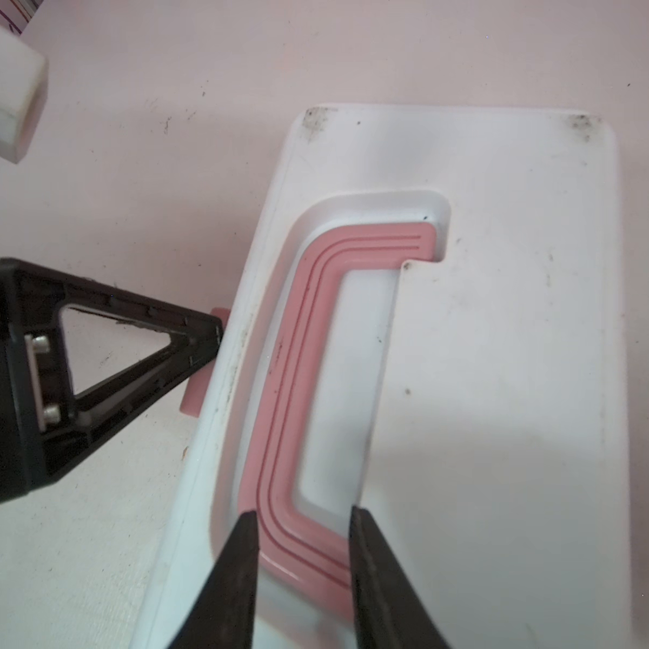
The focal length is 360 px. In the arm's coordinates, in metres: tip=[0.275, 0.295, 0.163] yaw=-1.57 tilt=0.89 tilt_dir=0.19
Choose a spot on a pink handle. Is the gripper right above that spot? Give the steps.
Pink handle: at (287, 365)
Going straight down, the gripper lands at: (318, 517)
Gap right in the picture: about -0.010 m
Gap up in the picture: about 0.052 m
Picture right, in the arm's axes = (cos(yaw), sin(yaw)) = (cos(-1.57), sin(-1.57)) = (0.001, -1.000)
Picture up, in the arm's axes = (-sin(yaw), cos(yaw)) = (1.000, 0.001)
Move = gap right * picture right + gap up * picture up = -0.010 * (0.001, -1.000) + 0.052 * (1.000, 0.001) = (0.052, 0.010) m
Goal = tip + move = (0.275, 0.295) + (0.052, 0.010) = (0.327, 0.305) m
Length of the move = sqrt(0.052^2 + 0.010^2) = 0.053 m
Lined up (within 0.02 m)? 0.053 >= 0.02, so no
